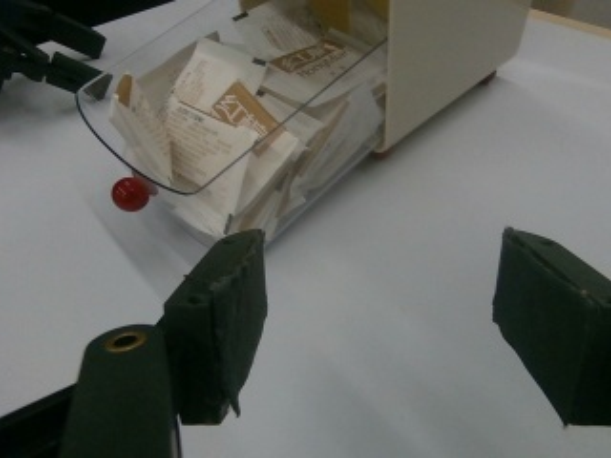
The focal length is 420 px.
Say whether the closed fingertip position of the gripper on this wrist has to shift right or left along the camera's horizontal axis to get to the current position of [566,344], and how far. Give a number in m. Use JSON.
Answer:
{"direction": "right", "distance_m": 0.028}

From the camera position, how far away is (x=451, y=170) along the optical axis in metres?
0.245

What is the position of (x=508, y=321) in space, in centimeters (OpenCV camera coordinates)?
(4.6, 2.1, 9.1)

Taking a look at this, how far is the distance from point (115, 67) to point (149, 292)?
0.408ft

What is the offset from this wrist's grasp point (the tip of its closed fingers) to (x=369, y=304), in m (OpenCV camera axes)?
(0.011, 0.029, 0.081)

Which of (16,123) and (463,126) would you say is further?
(16,123)

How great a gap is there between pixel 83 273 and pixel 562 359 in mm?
222

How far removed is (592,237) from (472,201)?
0.063 m

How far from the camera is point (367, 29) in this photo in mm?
238

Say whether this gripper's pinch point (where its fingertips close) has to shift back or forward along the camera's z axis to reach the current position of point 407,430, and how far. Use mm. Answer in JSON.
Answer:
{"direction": "forward", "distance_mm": 44}

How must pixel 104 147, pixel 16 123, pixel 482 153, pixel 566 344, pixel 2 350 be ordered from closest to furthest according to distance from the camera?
pixel 566 344
pixel 2 350
pixel 482 153
pixel 104 147
pixel 16 123

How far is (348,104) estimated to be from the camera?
0.197m

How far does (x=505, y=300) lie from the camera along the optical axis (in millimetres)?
93

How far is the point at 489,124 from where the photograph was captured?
0.271 meters

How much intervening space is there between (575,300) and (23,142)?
35.5cm

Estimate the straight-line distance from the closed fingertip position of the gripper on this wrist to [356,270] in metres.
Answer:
0.096

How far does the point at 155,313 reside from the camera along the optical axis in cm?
20.3

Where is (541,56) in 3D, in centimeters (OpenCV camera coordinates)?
(19.5, -14.4, 32.6)

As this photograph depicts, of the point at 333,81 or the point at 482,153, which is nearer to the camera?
the point at 333,81

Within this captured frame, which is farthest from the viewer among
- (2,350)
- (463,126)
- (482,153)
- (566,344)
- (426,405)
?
(463,126)

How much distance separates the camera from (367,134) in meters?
0.221

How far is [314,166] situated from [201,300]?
0.468 feet

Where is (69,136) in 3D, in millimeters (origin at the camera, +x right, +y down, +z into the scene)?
(-168, -66, 312)

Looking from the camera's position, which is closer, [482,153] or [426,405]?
[426,405]

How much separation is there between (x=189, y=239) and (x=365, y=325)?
10.7 centimetres

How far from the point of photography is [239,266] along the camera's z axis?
83mm

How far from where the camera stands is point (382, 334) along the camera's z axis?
0.181 meters
